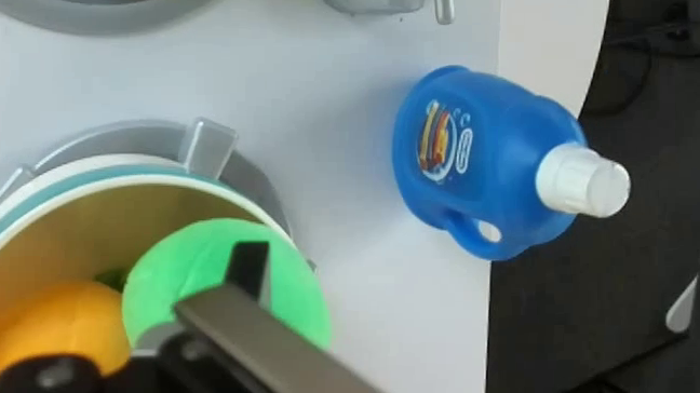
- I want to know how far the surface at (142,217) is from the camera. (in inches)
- 10.7 inches.
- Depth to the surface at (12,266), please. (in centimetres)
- 25.2 centimetres.
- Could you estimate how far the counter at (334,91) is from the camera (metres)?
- 0.360 metres.
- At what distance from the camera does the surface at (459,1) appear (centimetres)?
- 37.2 centimetres.
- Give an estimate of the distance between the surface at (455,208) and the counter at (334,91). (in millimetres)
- 78 millimetres.
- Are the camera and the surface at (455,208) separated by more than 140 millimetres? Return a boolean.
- True
